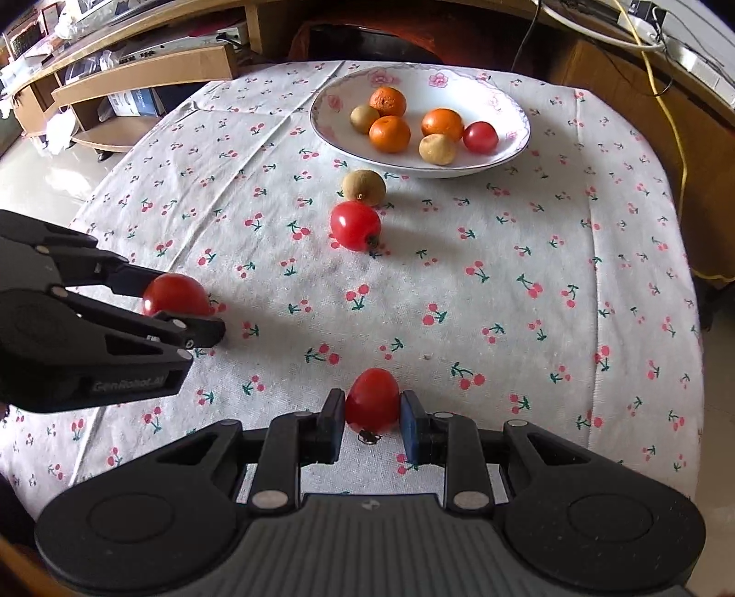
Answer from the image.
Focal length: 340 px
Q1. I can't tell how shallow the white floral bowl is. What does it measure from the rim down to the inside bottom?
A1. 3 cm.

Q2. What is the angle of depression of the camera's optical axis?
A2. 62 degrees.

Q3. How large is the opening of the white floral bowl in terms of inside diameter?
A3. 18 cm.

